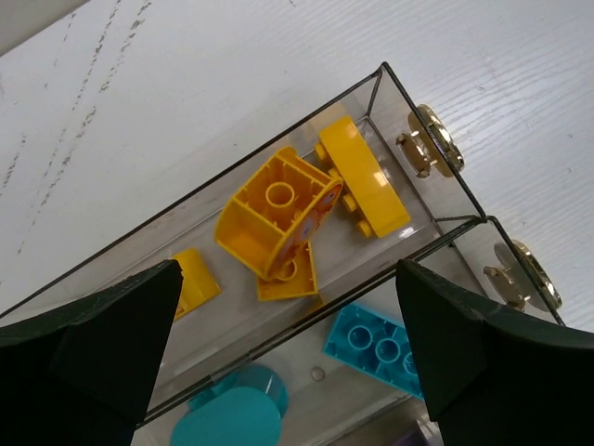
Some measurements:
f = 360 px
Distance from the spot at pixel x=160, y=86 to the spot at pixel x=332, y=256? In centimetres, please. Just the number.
15.3

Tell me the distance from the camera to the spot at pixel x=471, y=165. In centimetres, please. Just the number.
21.4

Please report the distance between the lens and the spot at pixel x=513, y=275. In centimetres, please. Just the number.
17.0

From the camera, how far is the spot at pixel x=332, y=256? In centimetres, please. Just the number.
21.8

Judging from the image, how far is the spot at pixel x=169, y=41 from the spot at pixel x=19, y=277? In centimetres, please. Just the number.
18.2

